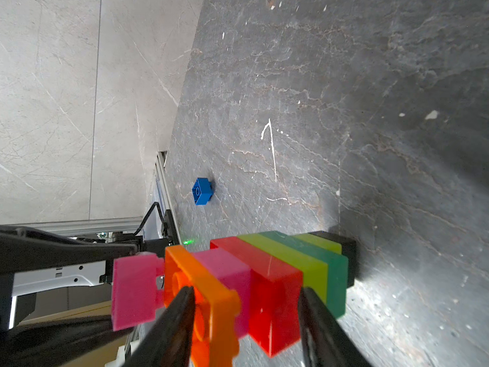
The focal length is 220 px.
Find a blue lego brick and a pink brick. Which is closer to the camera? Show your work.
Blue lego brick: at (202, 192), depth: about 36.0 cm
Pink brick: at (137, 296), depth: about 12.3 cm
Compare the depths: 12.3 < 36.0
Closer: pink brick
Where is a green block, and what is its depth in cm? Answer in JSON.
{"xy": [314, 269], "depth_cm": 12.3}
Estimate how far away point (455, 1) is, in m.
0.126
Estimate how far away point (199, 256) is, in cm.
14.1
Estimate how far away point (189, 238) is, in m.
0.455
